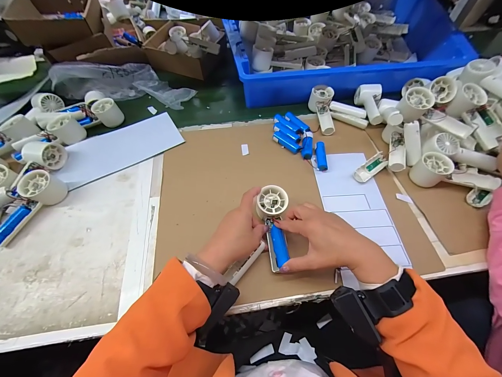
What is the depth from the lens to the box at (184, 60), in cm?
74.1
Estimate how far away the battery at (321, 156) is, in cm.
51.0
